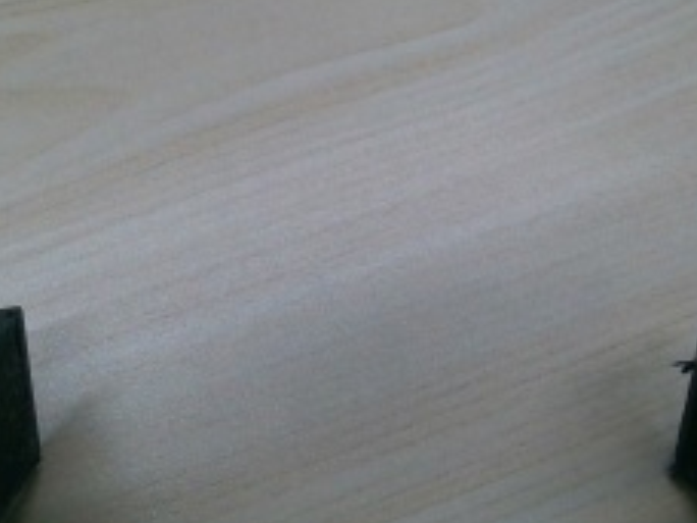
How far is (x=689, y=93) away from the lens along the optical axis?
0.133 metres

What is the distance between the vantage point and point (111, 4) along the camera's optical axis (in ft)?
0.459

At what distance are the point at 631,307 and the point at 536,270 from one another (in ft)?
0.054

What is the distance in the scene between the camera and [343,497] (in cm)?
9.8

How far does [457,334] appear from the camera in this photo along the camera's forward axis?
0.362ft

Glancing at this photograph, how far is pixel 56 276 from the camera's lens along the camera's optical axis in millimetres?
111

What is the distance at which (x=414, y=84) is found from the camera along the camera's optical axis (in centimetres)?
13.1

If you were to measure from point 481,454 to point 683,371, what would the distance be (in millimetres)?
36

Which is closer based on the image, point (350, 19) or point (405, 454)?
point (405, 454)

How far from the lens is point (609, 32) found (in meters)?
0.140

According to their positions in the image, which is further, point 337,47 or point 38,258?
point 337,47

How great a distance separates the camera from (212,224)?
11.7 centimetres

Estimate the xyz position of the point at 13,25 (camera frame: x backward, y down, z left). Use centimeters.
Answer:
(-13.6, -5.0, 7.1)

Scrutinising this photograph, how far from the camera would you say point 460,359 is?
0.356 feet

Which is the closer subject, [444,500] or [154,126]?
[444,500]

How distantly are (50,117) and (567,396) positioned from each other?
106 mm

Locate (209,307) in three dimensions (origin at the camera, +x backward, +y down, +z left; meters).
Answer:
(-0.110, 0.008, 0.024)

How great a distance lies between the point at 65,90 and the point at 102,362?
0.058 meters

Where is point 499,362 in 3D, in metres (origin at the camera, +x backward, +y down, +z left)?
(-0.109, 0.016, -0.024)

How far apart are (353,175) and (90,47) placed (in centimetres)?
6.2

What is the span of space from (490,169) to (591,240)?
0.021m
